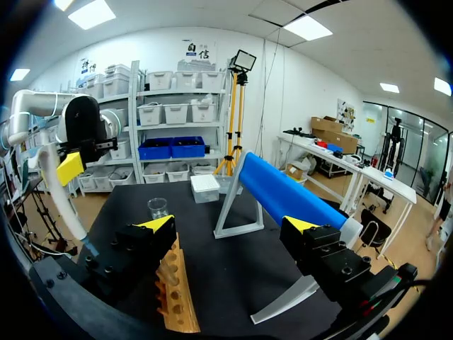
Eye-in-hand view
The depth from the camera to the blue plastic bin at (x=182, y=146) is 1711 mm.
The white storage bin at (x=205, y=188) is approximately 112 mm in width.
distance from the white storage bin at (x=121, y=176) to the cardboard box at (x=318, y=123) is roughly 3609 mm
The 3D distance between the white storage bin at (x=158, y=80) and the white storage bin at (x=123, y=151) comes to 1002 mm.
